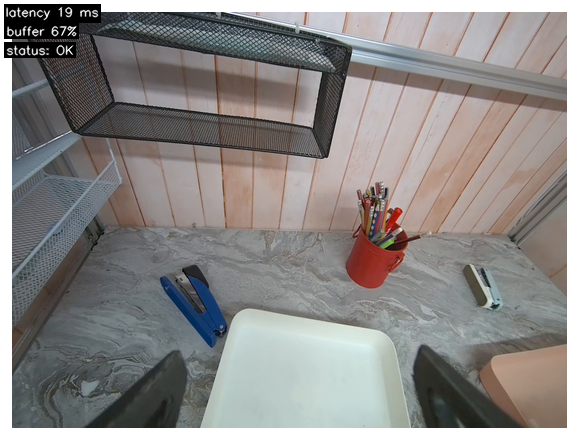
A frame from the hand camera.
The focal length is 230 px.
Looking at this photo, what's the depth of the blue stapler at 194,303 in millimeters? 405
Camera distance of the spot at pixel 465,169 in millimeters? 561
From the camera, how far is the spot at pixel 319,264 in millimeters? 519
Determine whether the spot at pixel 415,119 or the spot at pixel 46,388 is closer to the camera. spot at pixel 46,388
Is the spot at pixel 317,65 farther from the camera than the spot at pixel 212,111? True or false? false
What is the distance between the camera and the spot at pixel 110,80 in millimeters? 397
